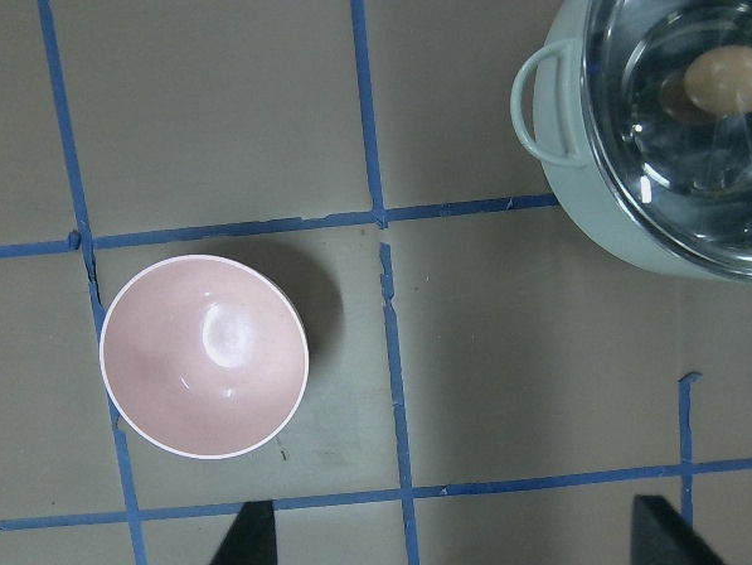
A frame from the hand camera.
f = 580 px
the lid at 695,126 left or right of hand: right
the egg at 729,81 left-right relation to gripper: right
forward gap from fingertips along the approach axis to the lid at 695,126: 260 millimeters
gripper advance to level with the egg at 729,81: 225 millimeters
